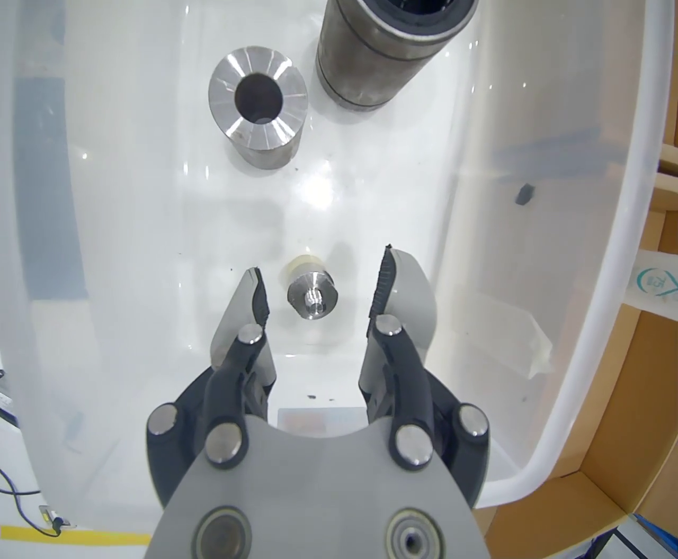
From the viewpoint of this photo, the dark cylinder @ (386, 54) is 8.9 cm away.
Measured in 3D, the distance from the dark cylinder @ (386, 54) to point (580, 470) is 46.8 cm.
Of the pair the bright steel sleeve @ (257, 118) and point (580, 470), the one farther out is point (580, 470).
The camera sees point (255, 88) at a depth of 9.7 cm.
